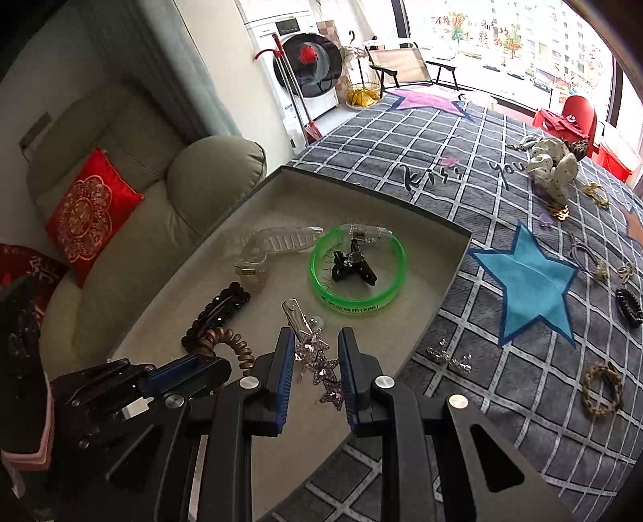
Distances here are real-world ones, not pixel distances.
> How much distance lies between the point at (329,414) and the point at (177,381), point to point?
Roughly 9.9 cm
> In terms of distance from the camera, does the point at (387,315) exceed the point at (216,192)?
No
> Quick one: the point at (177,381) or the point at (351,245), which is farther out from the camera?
The point at (351,245)
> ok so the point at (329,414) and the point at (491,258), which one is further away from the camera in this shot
The point at (491,258)
